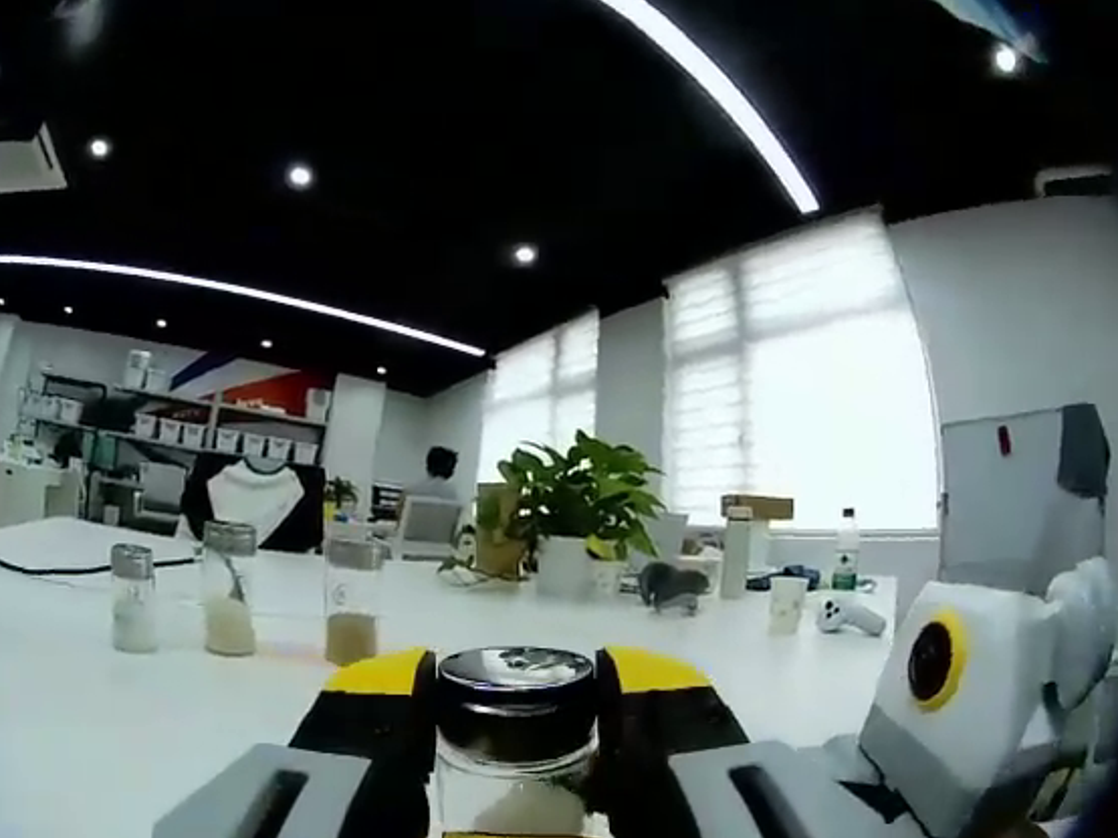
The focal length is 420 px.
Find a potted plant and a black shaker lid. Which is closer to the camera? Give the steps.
Potted plant: at (580, 493), depth ≈ 86.1 cm
Black shaker lid: at (517, 705), depth ≈ 8.6 cm
Comparison: 8.6 < 86.1
Answer: black shaker lid
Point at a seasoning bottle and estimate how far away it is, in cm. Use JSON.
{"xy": [227, 540], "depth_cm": 30.4}
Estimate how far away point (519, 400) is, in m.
4.071
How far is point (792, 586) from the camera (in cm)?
55.7
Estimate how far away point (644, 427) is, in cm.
274.5
